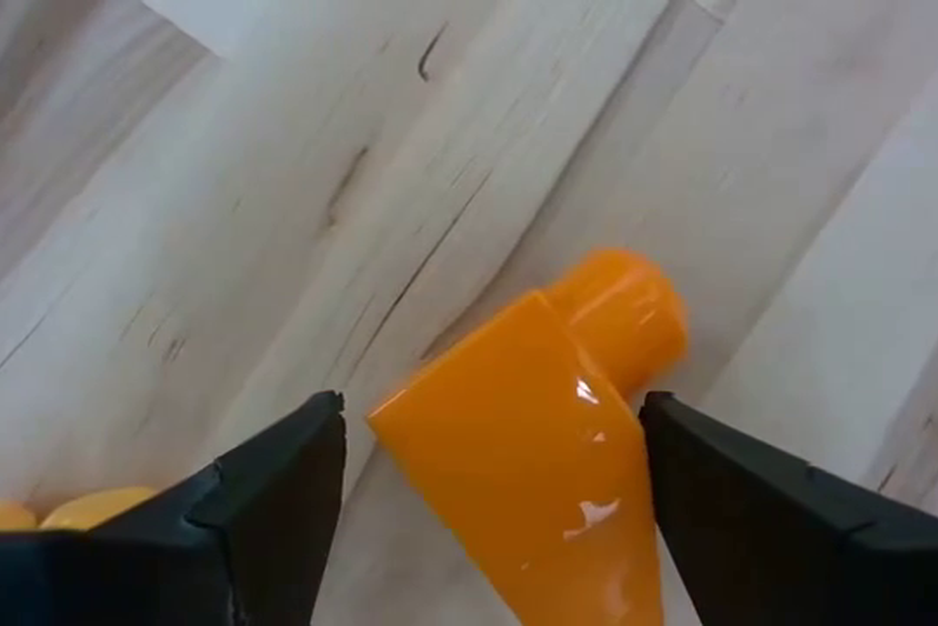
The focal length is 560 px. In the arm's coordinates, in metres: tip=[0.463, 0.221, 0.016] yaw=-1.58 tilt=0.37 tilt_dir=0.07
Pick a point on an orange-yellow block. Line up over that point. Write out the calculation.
Orange-yellow block: pixel (551, 426)
Spot straight below the gripper: (494, 416)
Offset right in the picture ≈ 0.009 m
Offset up in the picture ≈ 0.000 m
Picture right, in the arm's axes = (cos(yaw), sin(yaw)) = (cos(-1.58), sin(-1.58)) = (-0.009, -1.000)
Picture up, in the arm's axes = (-sin(yaw), cos(yaw)) = (1.000, -0.009)
Move = offset right × picture right + offset up × picture up = 0.009 × (-0.009, -1.000) + 0.000 × (1.000, -0.009) = (0.000, -0.009) m
New position = tip + move = (0.463, 0.221) + (0.000, -0.009) = (0.463, 0.212) m
Length of the move = √(0.000² + (-0.009)²) = 0.009 m
Lined up to begin with (within 0.02 m)? 0.009 < 0.02, so yes
